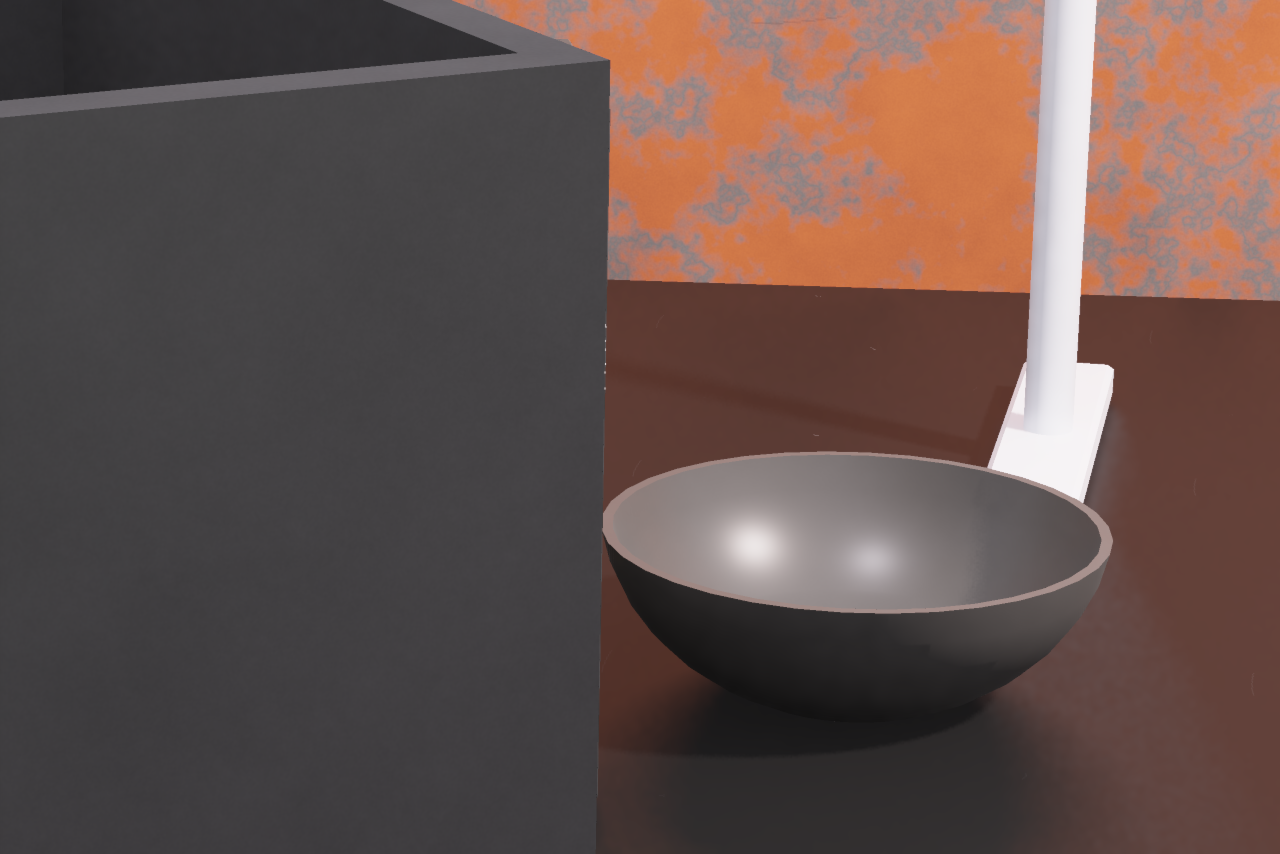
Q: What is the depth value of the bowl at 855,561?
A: From the look of it, the bowl at 855,561 is 1092 millimeters from the camera.
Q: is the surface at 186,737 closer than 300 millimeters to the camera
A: nope
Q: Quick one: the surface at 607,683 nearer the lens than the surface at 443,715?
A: nope
